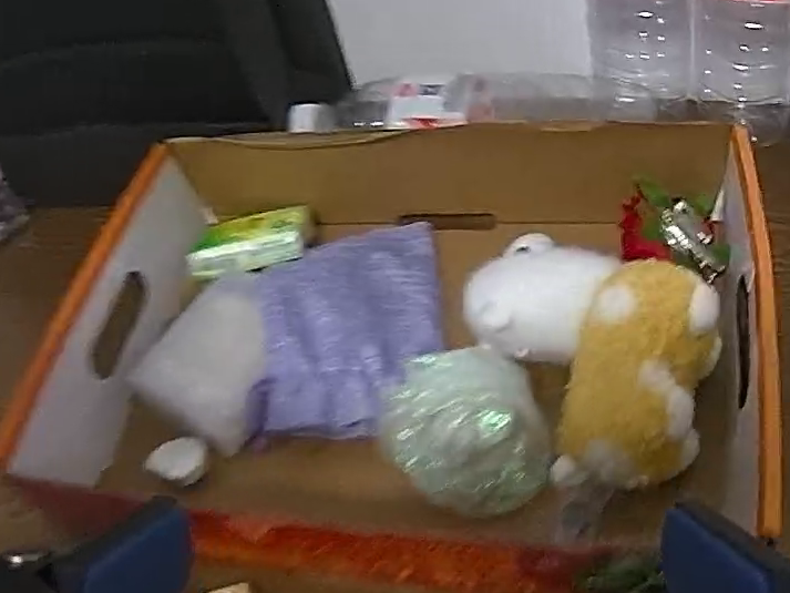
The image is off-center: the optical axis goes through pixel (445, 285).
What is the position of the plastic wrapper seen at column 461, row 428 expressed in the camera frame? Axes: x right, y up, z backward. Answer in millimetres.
(10, -47, -323)

